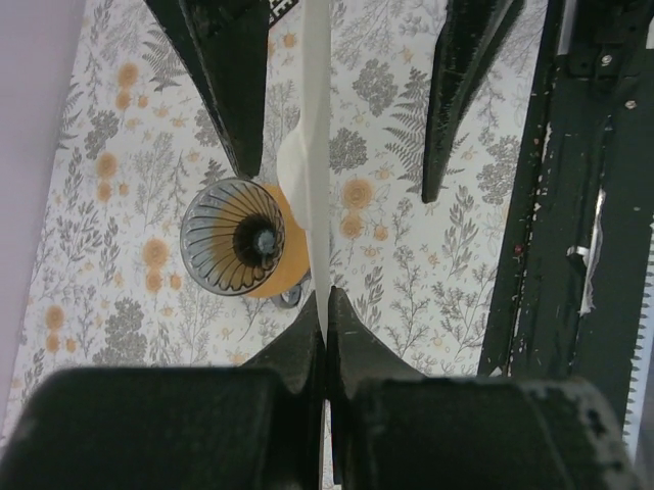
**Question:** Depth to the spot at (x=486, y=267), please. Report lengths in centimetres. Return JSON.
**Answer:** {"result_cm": 45.4}

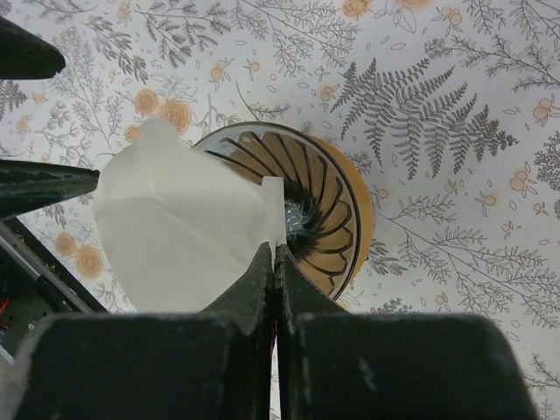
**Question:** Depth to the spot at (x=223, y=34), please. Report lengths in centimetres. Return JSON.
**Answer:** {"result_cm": 34.8}

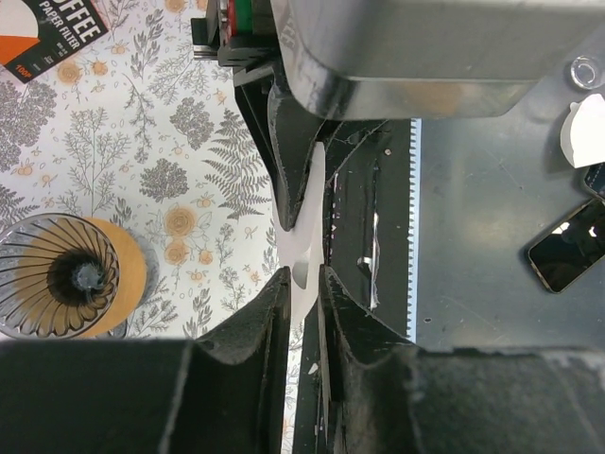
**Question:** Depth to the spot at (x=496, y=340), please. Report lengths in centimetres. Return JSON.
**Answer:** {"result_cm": 52.9}

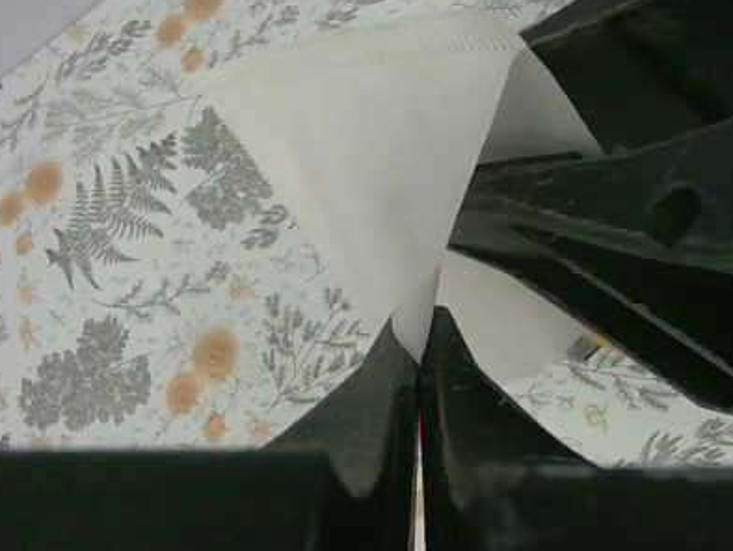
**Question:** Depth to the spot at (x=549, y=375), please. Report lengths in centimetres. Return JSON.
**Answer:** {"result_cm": 48.0}

